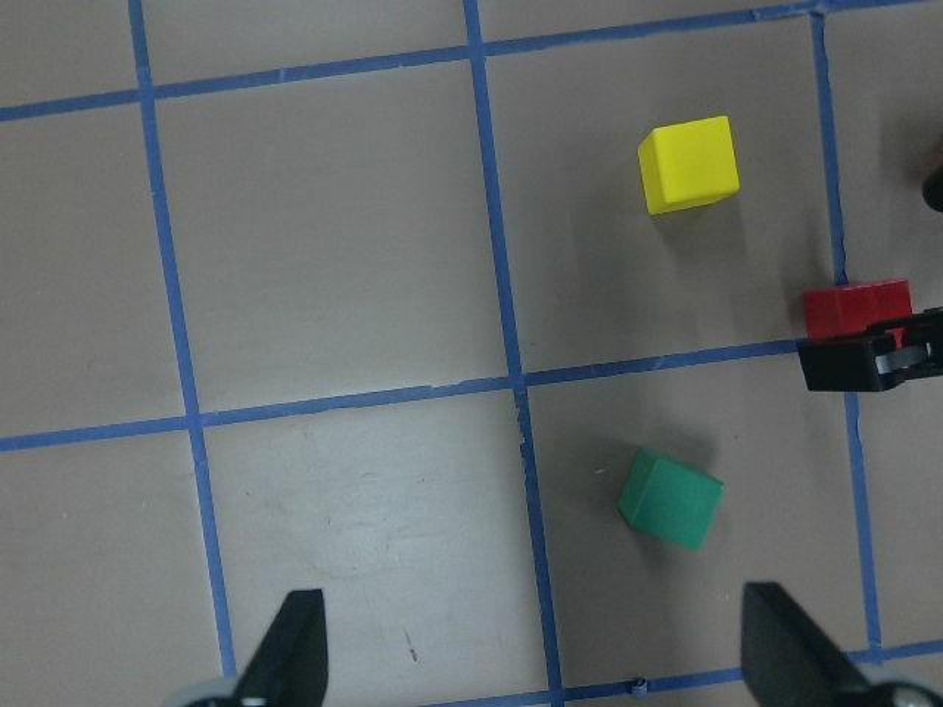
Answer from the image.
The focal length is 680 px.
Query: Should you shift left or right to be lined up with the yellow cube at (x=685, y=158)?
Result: Right.
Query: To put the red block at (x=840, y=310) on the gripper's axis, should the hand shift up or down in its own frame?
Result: Up.
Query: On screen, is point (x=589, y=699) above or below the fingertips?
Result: Below.
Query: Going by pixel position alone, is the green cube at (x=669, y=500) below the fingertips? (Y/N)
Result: N.
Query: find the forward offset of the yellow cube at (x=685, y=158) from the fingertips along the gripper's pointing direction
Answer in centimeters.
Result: 30.5 cm.
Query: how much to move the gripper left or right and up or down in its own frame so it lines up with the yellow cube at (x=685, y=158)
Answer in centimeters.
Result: 12.2 cm right and 15.3 cm up.
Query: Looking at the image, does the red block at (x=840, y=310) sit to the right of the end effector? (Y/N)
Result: Y.
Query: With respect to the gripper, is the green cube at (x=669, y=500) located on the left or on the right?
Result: Right.
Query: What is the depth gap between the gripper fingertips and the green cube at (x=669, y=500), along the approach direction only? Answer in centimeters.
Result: 28.8 cm.
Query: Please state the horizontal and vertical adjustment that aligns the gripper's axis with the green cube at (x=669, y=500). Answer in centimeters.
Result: 11.4 cm right and 7.1 cm down.
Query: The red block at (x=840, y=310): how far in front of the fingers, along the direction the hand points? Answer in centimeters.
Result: 29.9 cm.
